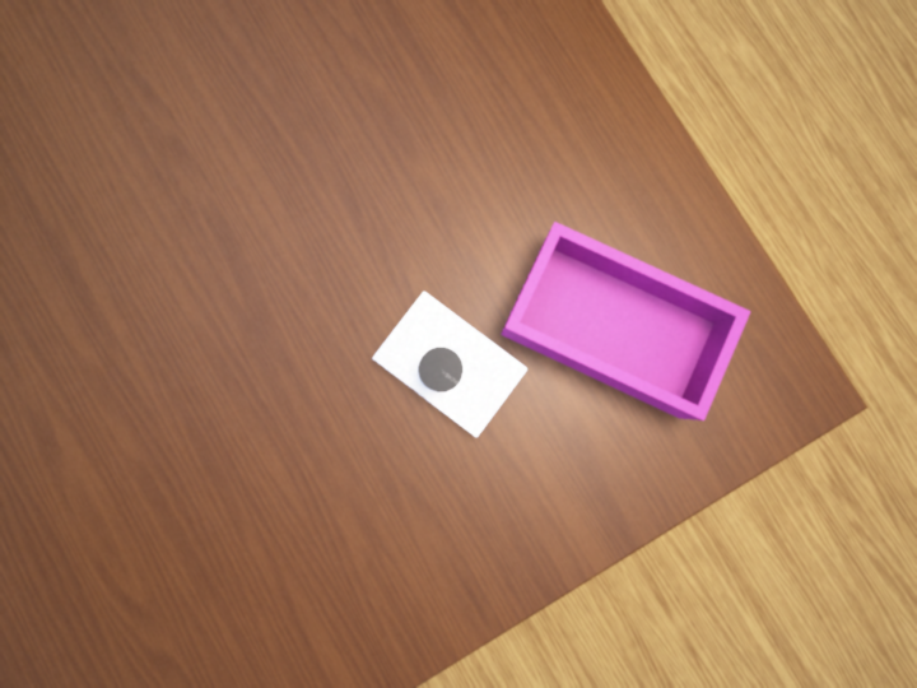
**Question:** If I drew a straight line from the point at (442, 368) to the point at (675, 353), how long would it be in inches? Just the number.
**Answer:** 7

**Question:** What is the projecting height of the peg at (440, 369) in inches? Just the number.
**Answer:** 1

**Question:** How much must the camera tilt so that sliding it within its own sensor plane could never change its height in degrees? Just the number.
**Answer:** 6

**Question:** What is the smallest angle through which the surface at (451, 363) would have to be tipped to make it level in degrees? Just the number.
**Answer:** 0

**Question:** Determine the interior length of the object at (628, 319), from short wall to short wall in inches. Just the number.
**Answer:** 5

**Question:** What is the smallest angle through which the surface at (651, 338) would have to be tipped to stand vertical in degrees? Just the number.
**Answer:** 90

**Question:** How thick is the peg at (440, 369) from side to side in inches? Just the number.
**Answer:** 1

